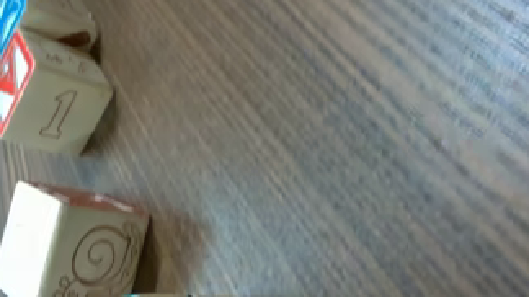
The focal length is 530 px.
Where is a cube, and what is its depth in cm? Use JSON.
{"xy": [74, 230], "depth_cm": 13.4}
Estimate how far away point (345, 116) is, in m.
0.111
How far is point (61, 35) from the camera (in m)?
0.191
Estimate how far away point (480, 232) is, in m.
0.086
